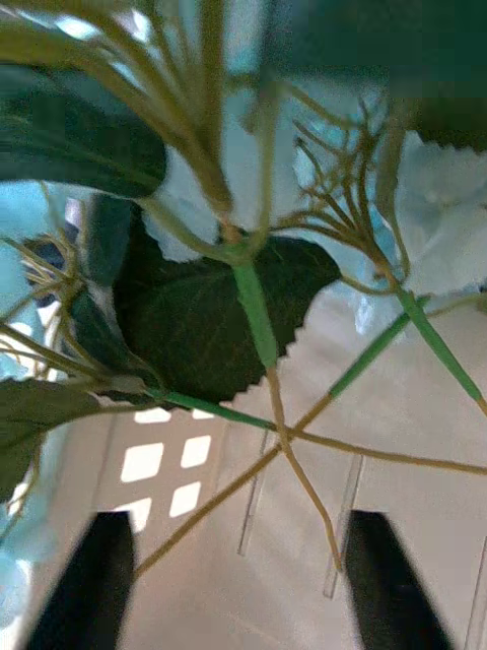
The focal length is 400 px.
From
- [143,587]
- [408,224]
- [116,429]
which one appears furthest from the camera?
[143,587]

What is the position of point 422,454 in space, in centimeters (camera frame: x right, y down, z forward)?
(8.4, 6.0, 18.3)

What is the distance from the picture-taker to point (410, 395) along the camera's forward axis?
0.19 m

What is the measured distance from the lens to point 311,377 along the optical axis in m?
0.21

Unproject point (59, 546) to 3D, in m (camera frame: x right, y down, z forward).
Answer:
(-0.065, 0.080, 0.141)

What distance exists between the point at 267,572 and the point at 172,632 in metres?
0.05

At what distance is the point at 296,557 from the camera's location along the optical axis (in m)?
0.20

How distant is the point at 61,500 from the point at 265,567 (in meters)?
0.12

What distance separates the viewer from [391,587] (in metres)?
0.09

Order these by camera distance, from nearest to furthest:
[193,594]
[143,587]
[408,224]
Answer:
[408,224], [143,587], [193,594]

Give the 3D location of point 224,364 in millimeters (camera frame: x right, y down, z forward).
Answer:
(-5, 12, 128)

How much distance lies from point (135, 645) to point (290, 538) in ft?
0.28

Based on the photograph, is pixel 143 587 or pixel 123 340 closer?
pixel 123 340

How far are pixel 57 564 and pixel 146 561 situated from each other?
0.06 meters

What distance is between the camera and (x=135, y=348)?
133 millimetres

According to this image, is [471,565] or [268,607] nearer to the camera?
[471,565]

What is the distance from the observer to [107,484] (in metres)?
0.16

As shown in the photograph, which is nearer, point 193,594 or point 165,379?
point 165,379

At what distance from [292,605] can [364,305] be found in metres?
0.15

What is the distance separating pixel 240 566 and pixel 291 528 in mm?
36

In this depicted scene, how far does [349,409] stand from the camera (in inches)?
7.85

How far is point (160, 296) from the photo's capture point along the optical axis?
0.12 metres

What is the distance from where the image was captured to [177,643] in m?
0.18
